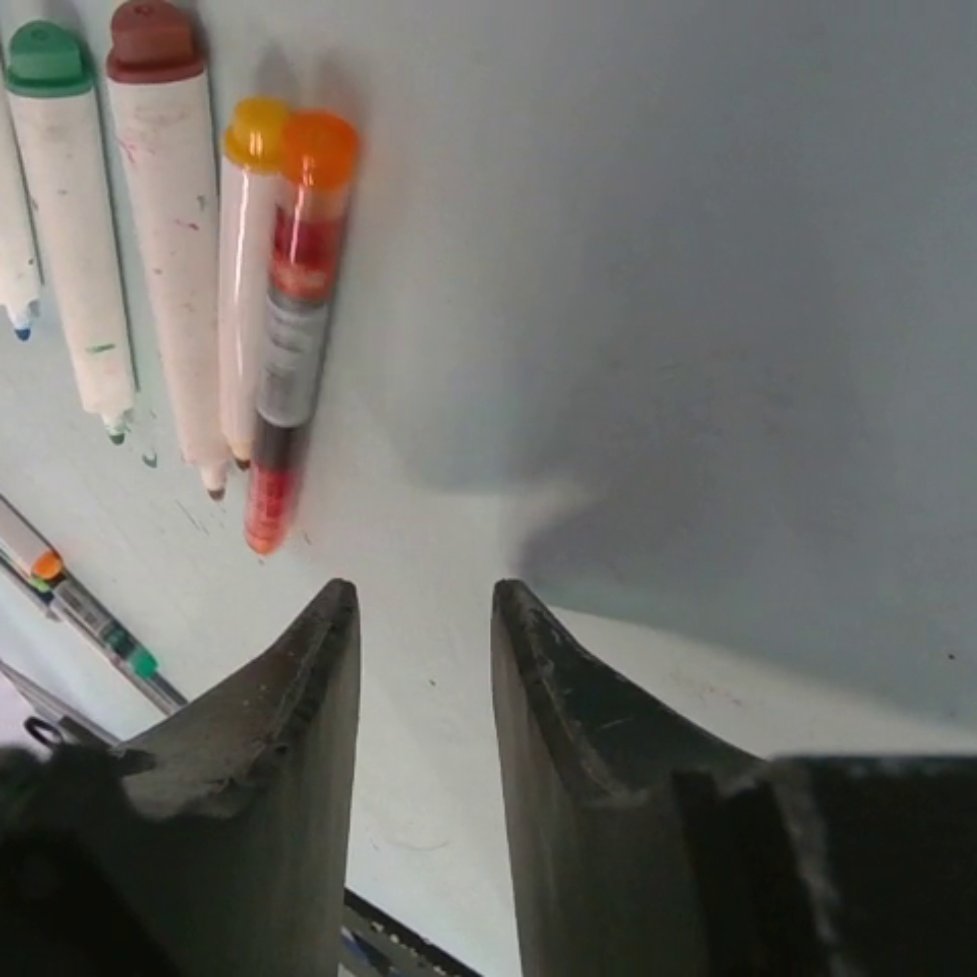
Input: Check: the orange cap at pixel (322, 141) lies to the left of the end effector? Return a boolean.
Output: true
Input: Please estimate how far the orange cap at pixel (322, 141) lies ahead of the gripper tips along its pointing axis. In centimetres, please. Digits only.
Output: 2.0
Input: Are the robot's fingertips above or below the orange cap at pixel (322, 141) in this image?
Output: below
